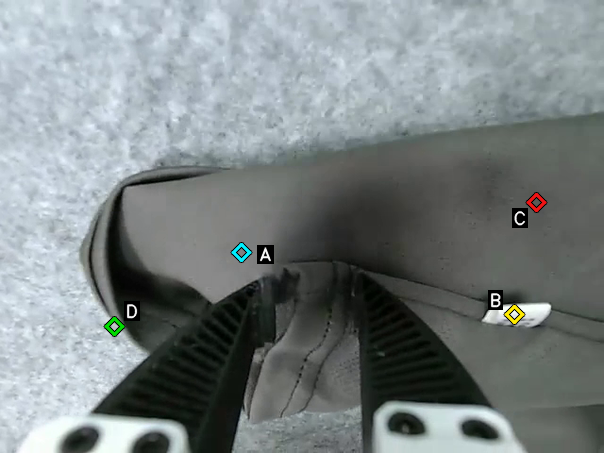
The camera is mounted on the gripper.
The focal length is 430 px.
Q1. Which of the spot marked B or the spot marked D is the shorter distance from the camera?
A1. the spot marked B

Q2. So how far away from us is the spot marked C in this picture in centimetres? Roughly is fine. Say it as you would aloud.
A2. twelve centimetres

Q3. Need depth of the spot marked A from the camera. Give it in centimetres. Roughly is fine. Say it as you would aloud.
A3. fourteen centimetres

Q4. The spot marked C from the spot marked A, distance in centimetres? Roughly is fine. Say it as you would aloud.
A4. nine centimetres

